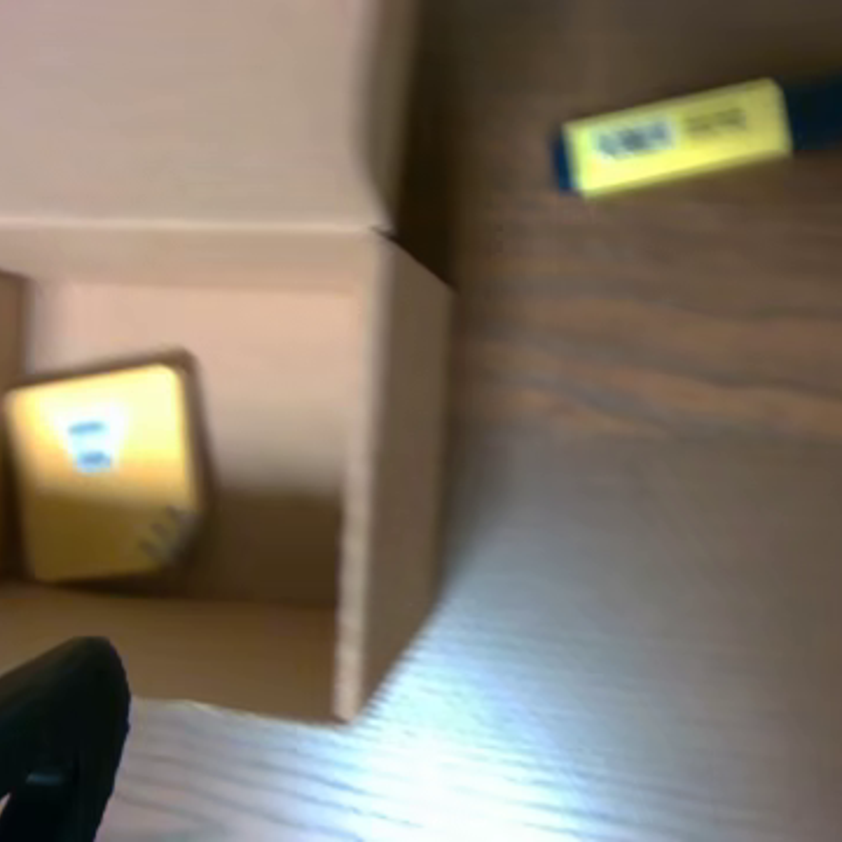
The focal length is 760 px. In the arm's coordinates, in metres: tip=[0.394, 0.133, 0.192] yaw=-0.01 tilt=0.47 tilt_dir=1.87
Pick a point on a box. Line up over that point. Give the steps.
Box: at (76, 178)
Where the gripper would land: (557, 518)
Offset right in the image ≈ -0.133 m
Offset up in the image ≈ 0.105 m
Image right, in the arm's axes = (cos(yaw), sin(yaw)) = (cos(-0.01), sin(-0.01)) = (1.000, -0.010)
Image up, in the arm's axes = (-sin(yaw), cos(yaw)) = (0.010, 1.000)
Move = offset right × image right + offset up × image up = -0.133 × (1.000, -0.010) + 0.105 × (0.010, 1.000) = (-0.132, 0.106) m
Goal = tip + move = (0.394, 0.133) + (-0.132, 0.106) = (0.262, 0.239) m
Length of the move = √((-0.132)² + 0.106²) = 0.169 m
Lined up already (within 0.02 m)? 0.169 ≥ 0.02, so no
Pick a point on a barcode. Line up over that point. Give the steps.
Barcode: at (642, 139)
Where the gripper would land: (557, 518)
Offset right in the image ≈ 0.030 m
Offset up in the image ≈ 0.139 m
Image right, in the arm's axes = (cos(yaw), sin(yaw)) = (cos(-0.01), sin(-0.01)) = (1.000, -0.010)
Image up, in the arm's axes = (-sin(yaw), cos(yaw)) = (0.010, 1.000)
Move = offset right × image right + offset up × image up = 0.030 × (1.000, -0.010) + 0.139 × (0.010, 1.000) = (0.031, 0.139) m
Goal = tip + move = (0.394, 0.133) + (0.031, 0.139) = (0.425, 0.272) m
Length of the move = √(0.031² + 0.139²) = 0.142 m
Lined up already (within 0.02 m)? 0.142 ≥ 0.02, so no
